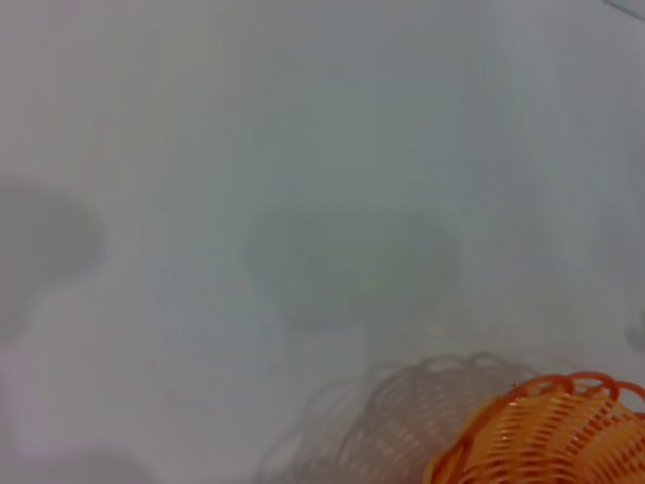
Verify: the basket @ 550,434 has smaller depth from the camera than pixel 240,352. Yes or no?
no
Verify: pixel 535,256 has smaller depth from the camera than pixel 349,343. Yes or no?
no
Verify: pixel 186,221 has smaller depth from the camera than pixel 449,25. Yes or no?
yes
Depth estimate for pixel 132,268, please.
20.1 cm
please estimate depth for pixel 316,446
22.2 cm
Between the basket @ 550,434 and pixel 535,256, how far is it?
10.4 cm
